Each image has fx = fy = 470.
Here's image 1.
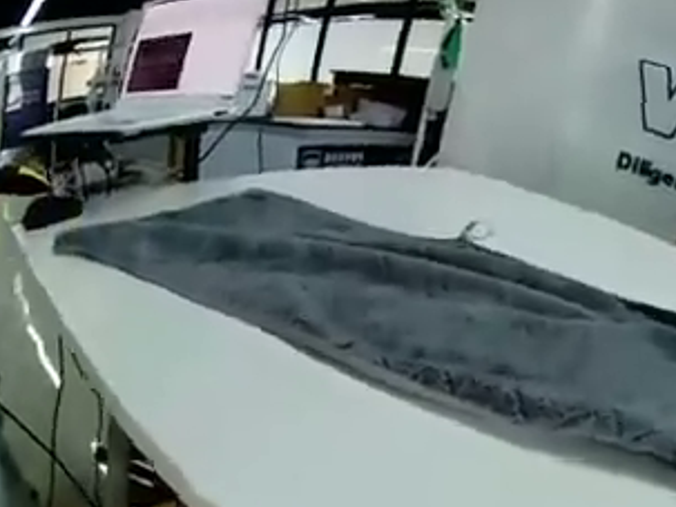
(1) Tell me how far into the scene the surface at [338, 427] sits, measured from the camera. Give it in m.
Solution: That's 0.237 metres.
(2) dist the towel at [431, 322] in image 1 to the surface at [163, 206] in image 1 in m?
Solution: Estimated: 0.495 metres.
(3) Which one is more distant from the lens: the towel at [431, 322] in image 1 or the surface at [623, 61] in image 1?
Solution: It's the surface at [623, 61] in image 1.
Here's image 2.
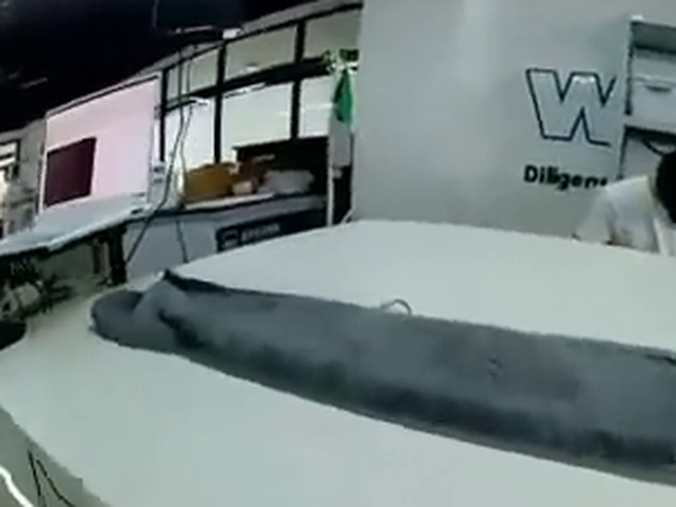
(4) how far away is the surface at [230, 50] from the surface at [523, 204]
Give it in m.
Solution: Looks like 3.545 metres.
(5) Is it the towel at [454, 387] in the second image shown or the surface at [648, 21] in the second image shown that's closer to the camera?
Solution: The towel at [454, 387] in the second image shown sits closer.
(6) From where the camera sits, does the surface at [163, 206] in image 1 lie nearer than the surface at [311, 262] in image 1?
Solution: No.
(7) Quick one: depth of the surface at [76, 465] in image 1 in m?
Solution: 1.017 metres or so.
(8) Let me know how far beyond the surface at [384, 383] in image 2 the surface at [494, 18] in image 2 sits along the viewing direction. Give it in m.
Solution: The surface at [494, 18] in image 2 is 2.440 metres farther back.
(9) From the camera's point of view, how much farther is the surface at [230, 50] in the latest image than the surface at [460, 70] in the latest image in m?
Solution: By about 1.738 metres.
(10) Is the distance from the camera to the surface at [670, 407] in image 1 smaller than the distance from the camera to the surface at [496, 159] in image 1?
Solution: Yes.
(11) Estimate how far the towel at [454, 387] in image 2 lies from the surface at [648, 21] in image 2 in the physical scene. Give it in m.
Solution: Straight line: 2.647 metres.
